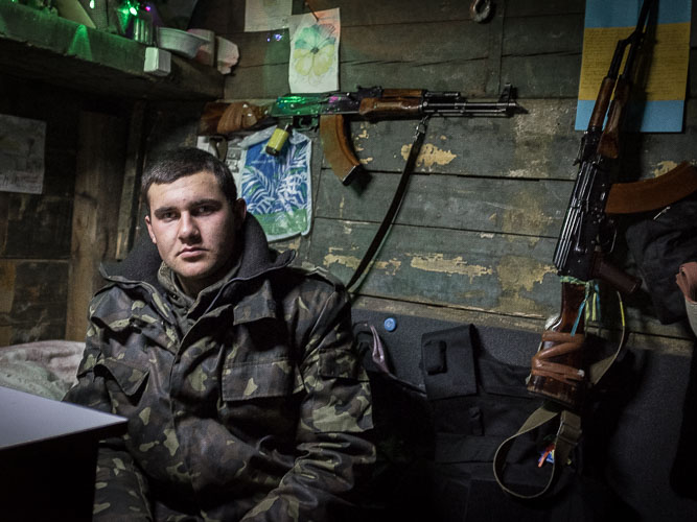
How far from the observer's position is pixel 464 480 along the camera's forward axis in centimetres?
185

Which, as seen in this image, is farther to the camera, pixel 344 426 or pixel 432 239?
pixel 432 239

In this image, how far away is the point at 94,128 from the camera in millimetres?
3087

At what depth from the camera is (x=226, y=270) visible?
5.87 feet

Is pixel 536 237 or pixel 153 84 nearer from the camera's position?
pixel 536 237

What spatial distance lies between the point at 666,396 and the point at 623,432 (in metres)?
0.19

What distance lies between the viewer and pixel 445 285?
2.46 meters

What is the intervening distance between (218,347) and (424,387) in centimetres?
98

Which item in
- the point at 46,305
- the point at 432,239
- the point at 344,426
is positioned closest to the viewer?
the point at 344,426

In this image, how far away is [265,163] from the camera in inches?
112

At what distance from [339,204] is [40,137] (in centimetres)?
147

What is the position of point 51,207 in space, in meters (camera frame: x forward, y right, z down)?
(2.95, -1.46, -0.26)

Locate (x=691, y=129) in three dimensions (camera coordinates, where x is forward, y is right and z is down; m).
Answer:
(2.10, 1.18, -0.45)

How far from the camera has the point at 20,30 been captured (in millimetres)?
2133

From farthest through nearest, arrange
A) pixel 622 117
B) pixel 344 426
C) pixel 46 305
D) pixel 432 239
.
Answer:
pixel 46 305 → pixel 432 239 → pixel 622 117 → pixel 344 426

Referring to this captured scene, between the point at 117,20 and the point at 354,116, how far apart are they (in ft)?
3.54

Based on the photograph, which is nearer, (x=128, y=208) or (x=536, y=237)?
(x=536, y=237)

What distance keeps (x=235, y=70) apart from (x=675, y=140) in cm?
198

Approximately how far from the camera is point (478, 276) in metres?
2.41

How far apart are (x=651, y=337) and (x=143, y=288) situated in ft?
5.65

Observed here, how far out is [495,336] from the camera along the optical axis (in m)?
2.32

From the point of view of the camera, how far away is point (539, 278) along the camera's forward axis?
7.56 feet

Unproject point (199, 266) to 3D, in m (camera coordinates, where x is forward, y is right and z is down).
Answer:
(1.70, -0.42, 0.02)
